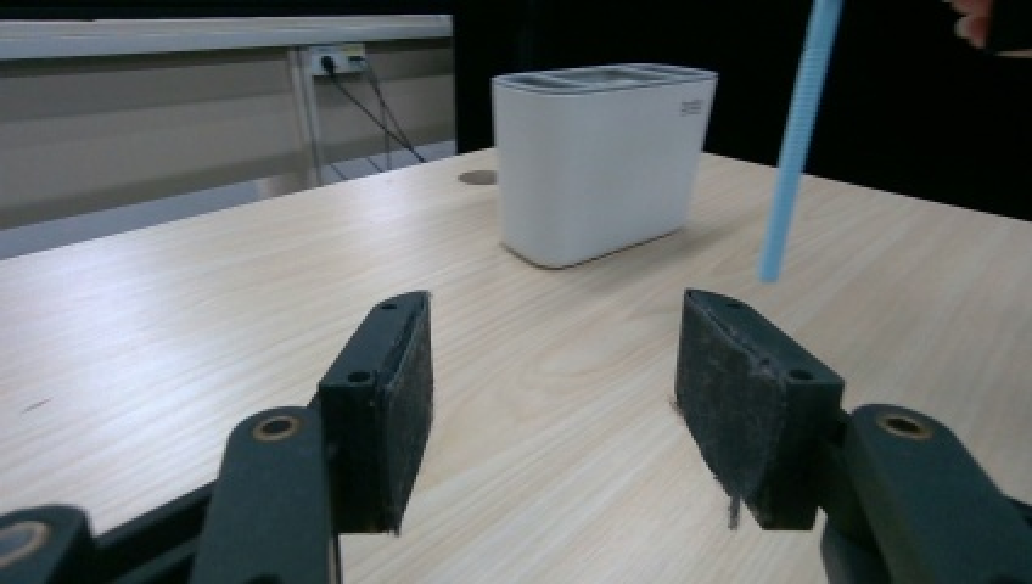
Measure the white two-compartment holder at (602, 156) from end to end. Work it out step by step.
Physical size ≈ 14.0 cm
Edge pixels: (599, 66), (599, 256)
Size in pixels = 256 - 66 = 190 px
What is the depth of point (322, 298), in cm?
31.3
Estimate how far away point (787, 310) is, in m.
0.311
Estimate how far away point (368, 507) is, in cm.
7.2
